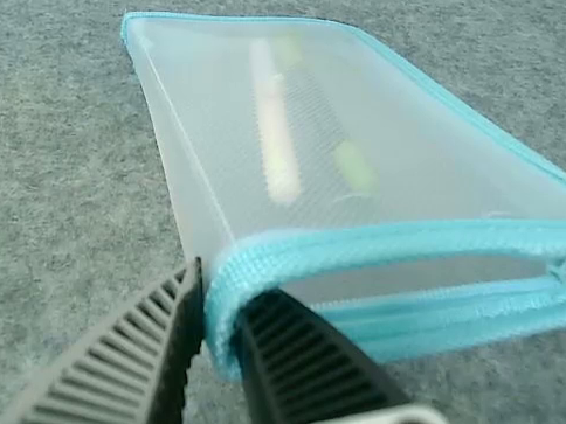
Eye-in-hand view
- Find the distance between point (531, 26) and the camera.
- 12.7 inches.
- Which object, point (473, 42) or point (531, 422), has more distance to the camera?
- Point (473, 42).
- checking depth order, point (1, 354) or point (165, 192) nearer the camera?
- Point (1, 354).
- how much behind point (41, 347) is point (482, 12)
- 5.7 inches.
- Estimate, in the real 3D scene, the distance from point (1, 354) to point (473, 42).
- 11.1 inches.
